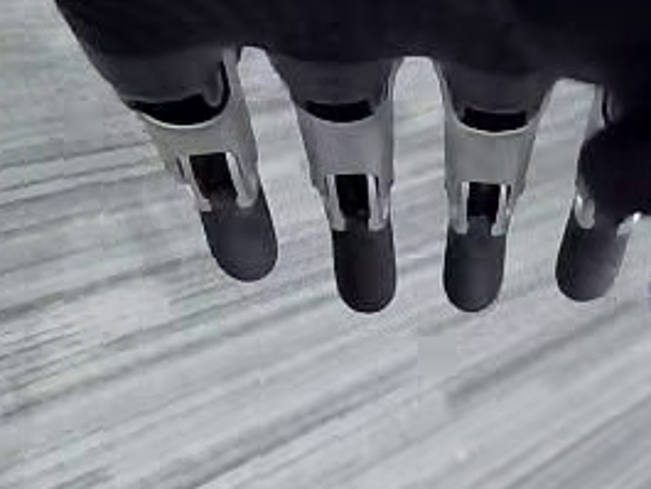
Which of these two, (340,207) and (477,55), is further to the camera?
(340,207)

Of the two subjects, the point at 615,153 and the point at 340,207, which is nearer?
the point at 615,153

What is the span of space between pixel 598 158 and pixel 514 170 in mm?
50

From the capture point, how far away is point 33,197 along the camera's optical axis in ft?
2.112

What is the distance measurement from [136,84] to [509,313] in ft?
2.257

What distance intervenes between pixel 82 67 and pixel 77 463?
0.315 metres

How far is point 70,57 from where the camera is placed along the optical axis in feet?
2.284

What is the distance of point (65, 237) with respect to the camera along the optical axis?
0.639m

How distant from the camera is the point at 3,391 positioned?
58.3 centimetres

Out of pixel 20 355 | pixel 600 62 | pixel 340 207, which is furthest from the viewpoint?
pixel 20 355

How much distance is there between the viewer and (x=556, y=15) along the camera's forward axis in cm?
6.5

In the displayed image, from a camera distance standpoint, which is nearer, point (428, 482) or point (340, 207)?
point (340, 207)

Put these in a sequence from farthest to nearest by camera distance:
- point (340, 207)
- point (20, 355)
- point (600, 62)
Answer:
1. point (20, 355)
2. point (340, 207)
3. point (600, 62)

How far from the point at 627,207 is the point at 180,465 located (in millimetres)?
568

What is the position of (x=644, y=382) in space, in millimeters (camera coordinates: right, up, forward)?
(357, -149, 786)

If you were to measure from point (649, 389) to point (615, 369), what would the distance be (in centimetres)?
5.4

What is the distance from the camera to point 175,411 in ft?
2.010

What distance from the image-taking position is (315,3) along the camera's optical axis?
8.3 centimetres

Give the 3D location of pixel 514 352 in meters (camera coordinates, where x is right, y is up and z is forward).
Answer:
(0.189, -0.106, 0.744)

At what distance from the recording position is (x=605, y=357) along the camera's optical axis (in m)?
0.782

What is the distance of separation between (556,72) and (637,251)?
2.784 feet

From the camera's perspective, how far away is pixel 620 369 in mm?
782

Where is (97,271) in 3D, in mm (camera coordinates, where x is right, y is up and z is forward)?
(-168, -26, 636)
